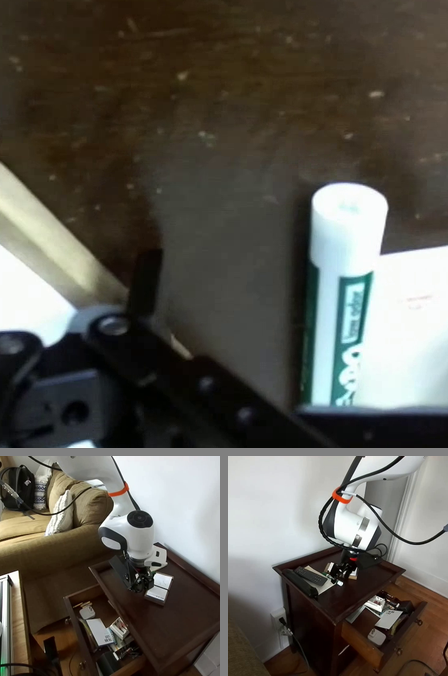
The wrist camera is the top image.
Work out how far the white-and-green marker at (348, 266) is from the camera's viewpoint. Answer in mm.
160 millimetres
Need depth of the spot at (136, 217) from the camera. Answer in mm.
155 millimetres
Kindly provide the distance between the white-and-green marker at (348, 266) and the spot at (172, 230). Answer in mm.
48 millimetres
